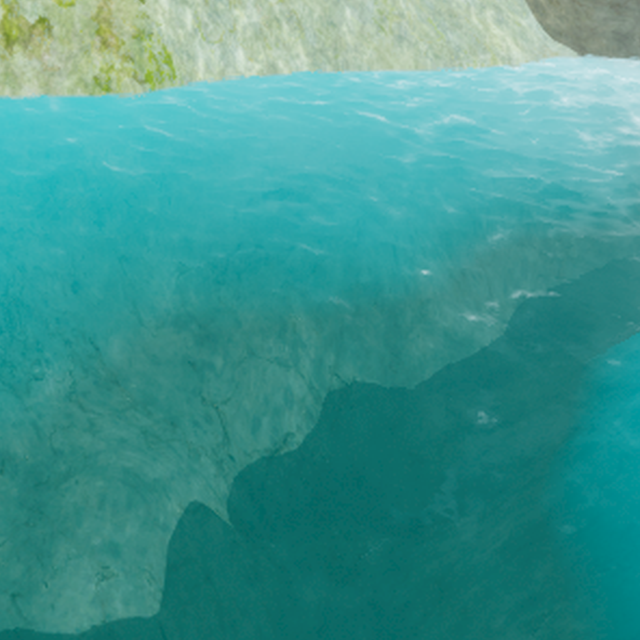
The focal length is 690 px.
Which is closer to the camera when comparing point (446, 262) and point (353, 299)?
point (353, 299)

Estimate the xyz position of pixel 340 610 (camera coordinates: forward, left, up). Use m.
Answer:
(16.39, -0.37, -6.72)

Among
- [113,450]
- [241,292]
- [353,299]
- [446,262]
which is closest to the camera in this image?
[113,450]

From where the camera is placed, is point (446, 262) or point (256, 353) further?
point (446, 262)

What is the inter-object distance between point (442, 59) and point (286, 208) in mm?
9978

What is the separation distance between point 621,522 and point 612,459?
1.45 meters

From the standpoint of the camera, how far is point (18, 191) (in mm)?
15610

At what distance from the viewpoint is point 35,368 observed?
14084 mm

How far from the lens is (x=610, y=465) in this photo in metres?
13.9

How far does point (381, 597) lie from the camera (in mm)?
16215

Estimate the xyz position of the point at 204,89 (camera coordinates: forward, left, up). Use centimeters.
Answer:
(1995, 347, 679)

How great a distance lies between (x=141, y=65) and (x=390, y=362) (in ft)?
35.4

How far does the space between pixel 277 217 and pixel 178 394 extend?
19.0 feet

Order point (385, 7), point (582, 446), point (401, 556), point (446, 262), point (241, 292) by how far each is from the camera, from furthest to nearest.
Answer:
1. point (385, 7)
2. point (446, 262)
3. point (241, 292)
4. point (401, 556)
5. point (582, 446)

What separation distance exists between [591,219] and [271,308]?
14.0 m

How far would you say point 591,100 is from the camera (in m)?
29.8

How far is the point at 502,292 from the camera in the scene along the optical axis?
78.7 ft

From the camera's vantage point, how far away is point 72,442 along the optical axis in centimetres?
1370

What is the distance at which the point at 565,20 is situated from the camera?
31.1 metres

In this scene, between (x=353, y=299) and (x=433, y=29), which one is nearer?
(x=353, y=299)

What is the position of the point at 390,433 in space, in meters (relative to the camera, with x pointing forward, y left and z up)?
(19.64, -1.81, -3.11)

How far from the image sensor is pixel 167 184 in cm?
1809

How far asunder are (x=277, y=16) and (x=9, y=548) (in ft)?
58.3
